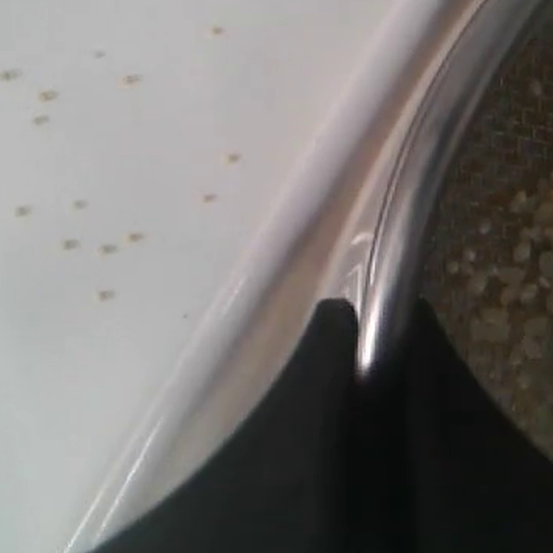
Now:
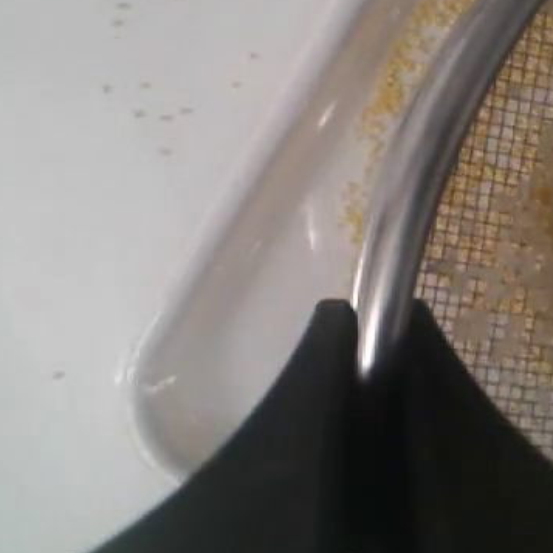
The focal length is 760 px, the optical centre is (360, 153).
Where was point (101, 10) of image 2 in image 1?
[27, 103]
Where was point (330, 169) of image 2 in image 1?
hidden
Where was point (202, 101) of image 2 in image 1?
[172, 223]
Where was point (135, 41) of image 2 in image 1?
[76, 144]
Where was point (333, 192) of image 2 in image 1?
hidden
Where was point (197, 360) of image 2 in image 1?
out of view
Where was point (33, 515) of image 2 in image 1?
out of view
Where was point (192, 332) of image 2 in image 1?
hidden
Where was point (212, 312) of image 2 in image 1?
hidden
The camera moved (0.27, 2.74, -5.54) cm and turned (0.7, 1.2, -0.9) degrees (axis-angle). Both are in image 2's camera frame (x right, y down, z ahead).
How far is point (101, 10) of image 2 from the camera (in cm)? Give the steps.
In image 1: (27, 103)
Lens distortion: small
Corrected for the turn = (27, 103) rotated by (-0.7, -1.2, 0.9) degrees = (9, 106)
Shift in y = 106 - 10 = 96 px
Pixels from centre = 106 - 153 = -47 px
Depth = (focal length · move down - pixels from centre · move ahead) / shift = (760 · 2.74 - (-47) · (-5.54)) / 96 = (2082.4 - 260.38) / 96 = 1822.02 / 96 = 19.0 cm
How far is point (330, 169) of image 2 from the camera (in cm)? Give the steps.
In image 1: hidden, so can't triangulate
Depth ≈ 19.9 cm
